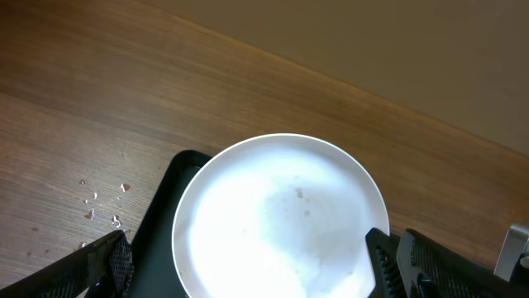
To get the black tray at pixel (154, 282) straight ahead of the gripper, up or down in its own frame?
down
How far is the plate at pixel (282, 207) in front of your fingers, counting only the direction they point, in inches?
5.0
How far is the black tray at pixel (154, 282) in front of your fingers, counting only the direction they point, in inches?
5.8
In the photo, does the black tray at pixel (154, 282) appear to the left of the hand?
Yes
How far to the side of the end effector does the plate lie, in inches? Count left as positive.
-0.7
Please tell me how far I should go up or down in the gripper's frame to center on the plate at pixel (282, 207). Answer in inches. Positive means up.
-3.3
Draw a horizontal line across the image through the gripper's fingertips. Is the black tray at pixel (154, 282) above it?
No
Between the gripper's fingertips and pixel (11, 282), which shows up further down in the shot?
Pixel (11, 282)
